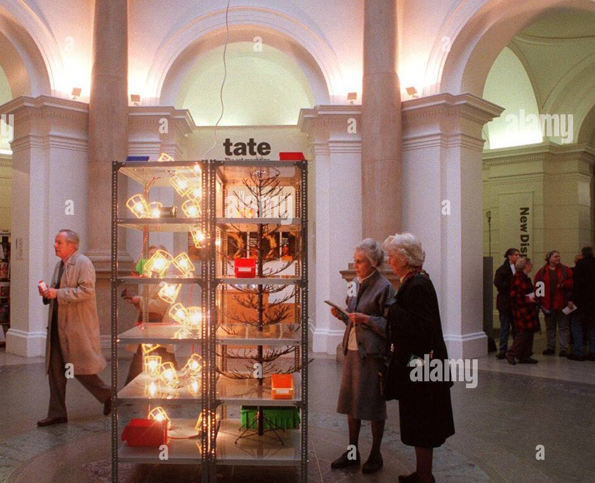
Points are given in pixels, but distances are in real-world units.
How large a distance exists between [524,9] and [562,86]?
17.9ft

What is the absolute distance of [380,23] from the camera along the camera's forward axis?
30.2 feet

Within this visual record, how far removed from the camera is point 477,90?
32.4 feet

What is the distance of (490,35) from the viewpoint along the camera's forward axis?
9301mm

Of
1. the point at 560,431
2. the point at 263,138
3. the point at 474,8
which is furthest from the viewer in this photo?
the point at 263,138

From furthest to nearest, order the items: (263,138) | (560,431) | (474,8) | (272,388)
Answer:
(263,138) → (474,8) → (560,431) → (272,388)

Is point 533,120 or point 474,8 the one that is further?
point 533,120

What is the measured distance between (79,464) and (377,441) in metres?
2.28

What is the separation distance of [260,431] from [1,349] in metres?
6.91

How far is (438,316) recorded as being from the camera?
3741mm

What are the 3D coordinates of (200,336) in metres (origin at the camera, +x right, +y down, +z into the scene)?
(-0.68, 0.66, 4.05)

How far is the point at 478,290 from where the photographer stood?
9524 millimetres

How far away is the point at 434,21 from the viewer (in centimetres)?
938

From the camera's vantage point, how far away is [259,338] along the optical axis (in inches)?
158

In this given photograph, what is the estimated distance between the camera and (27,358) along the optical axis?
884 cm

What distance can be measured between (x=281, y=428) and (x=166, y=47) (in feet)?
23.8

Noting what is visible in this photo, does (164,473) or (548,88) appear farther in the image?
(548,88)

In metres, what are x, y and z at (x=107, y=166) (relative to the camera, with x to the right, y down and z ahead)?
(-3.01, -1.19, 9.04)

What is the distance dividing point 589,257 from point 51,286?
26.1ft

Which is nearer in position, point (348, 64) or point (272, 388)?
point (272, 388)

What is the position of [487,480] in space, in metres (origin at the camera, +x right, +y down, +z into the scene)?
(1.36, 1.72, 4.33)

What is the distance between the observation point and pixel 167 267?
4491 millimetres

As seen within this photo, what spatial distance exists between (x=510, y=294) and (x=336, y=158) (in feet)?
11.3
